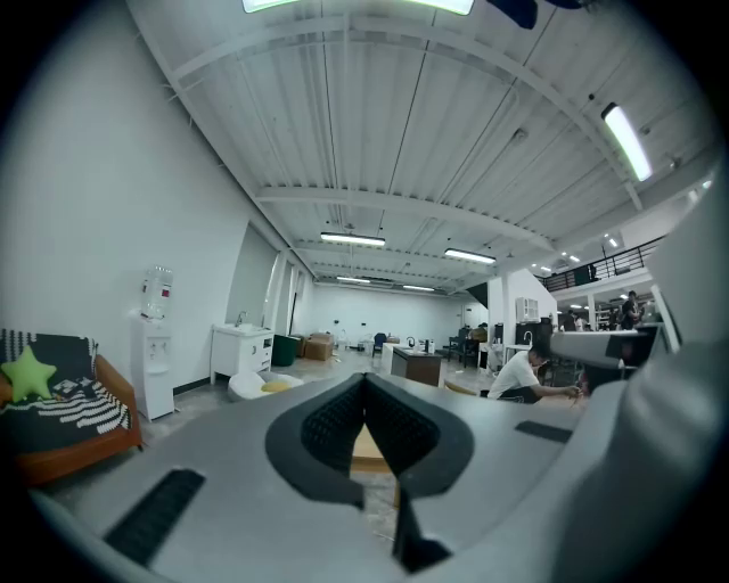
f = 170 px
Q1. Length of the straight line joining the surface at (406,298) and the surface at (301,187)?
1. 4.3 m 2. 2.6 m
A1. 1

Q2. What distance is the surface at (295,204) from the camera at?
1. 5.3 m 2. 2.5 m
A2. 2

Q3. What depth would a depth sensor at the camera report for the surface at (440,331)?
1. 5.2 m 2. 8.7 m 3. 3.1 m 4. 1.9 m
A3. 1

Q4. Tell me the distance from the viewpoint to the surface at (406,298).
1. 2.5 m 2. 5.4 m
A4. 2

